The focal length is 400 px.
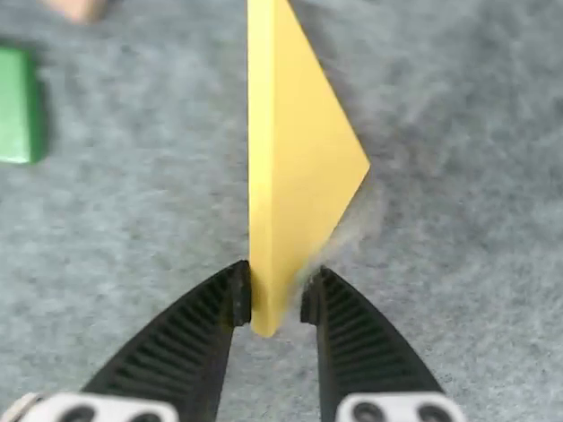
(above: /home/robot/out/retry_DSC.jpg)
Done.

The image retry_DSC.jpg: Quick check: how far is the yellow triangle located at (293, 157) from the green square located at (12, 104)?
roughly 3.6 inches

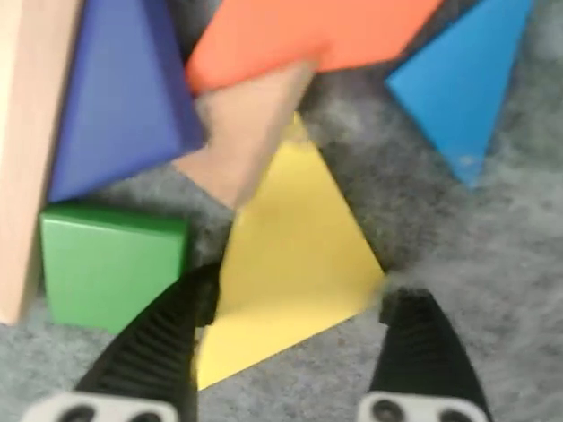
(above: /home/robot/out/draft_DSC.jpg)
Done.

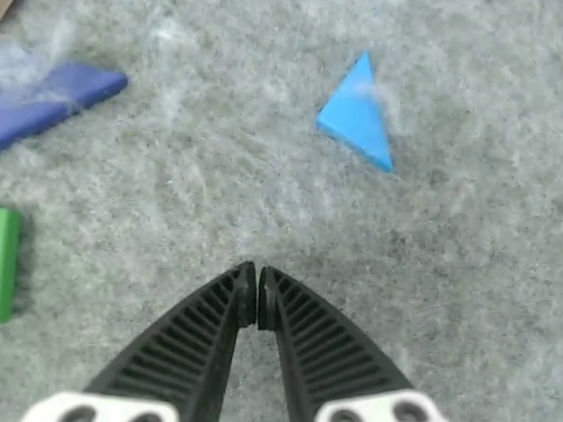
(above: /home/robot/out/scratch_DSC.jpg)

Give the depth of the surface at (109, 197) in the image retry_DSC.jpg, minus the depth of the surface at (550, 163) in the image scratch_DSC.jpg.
-1.0 inches

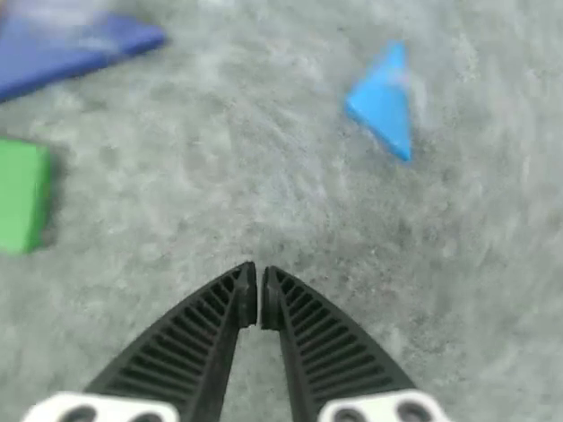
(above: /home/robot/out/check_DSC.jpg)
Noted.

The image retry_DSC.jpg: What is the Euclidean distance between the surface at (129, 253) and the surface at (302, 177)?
roughly 3.1 inches

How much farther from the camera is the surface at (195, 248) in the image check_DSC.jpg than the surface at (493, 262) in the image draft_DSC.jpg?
1.4 inches

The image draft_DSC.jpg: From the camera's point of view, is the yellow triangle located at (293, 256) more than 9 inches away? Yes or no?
no

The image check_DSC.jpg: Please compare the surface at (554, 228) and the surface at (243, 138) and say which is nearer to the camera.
the surface at (243, 138)

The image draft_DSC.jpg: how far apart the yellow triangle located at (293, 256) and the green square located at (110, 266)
roughly 1.9 inches

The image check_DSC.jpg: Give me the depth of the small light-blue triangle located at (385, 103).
roughly 6.4 inches

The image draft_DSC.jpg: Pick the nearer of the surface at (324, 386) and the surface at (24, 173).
the surface at (24, 173)

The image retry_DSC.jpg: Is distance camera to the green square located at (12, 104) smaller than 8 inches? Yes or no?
yes

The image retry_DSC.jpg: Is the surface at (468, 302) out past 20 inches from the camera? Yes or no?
no

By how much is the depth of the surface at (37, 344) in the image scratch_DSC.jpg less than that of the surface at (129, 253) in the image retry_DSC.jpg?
1.0 inches

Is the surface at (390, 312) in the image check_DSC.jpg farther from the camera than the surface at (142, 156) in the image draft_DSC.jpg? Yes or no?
yes

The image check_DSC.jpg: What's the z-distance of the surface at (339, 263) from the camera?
roughly 6.4 inches

